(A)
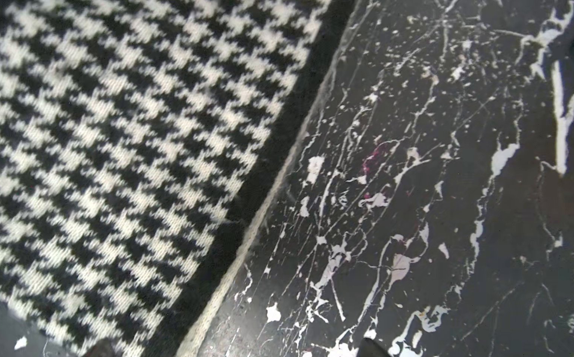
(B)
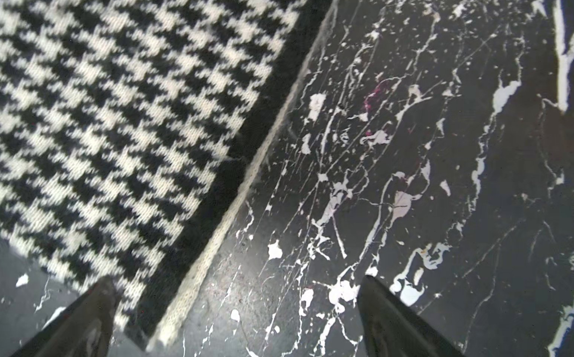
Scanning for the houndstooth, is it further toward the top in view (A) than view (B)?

No

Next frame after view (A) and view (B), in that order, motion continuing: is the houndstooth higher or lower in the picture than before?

Higher

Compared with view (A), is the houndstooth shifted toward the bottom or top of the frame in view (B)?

Top

